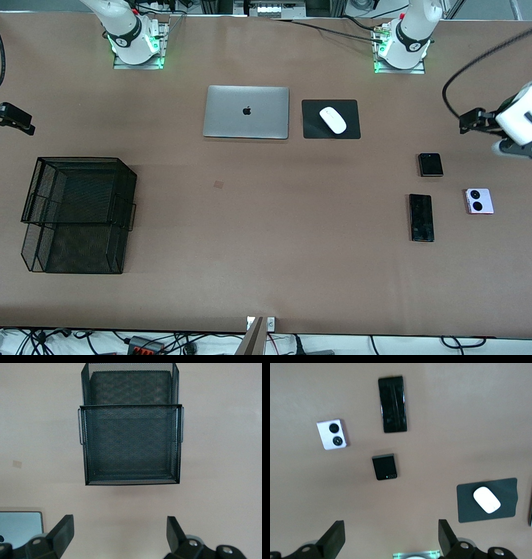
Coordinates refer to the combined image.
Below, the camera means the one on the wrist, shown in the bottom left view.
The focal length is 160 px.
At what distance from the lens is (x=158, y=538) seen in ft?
1.986

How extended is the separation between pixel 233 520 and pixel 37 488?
74.3 centimetres

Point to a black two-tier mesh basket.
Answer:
(129, 444)

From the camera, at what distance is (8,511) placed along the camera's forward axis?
58.0 centimetres

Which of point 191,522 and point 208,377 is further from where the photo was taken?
point 191,522

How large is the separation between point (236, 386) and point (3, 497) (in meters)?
0.899

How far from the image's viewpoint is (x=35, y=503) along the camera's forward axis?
1.892 feet

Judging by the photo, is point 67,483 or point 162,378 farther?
point 67,483

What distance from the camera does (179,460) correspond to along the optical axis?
0.420m

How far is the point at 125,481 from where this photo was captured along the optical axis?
1.391 ft

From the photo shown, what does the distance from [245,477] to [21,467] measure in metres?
0.804

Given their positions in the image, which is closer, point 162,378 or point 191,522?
point 162,378

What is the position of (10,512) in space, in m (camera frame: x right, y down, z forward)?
(-0.449, 0.188, 0.577)

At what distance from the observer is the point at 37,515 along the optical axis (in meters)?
0.580

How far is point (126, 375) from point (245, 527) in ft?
2.314

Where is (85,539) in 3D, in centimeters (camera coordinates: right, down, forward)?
(-17.9, 30.1, 60.3)

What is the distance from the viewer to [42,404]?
1.708 ft

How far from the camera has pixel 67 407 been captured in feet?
1.719
